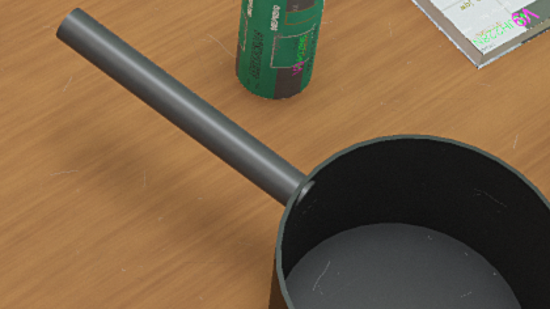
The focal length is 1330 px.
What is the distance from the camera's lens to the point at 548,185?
2.920 ft

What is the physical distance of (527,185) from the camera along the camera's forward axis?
0.773 metres

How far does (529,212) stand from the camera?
2.573 ft

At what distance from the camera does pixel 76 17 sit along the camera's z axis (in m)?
0.777

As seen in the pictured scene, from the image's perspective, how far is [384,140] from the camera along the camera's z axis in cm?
78.2

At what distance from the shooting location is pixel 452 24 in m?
0.946
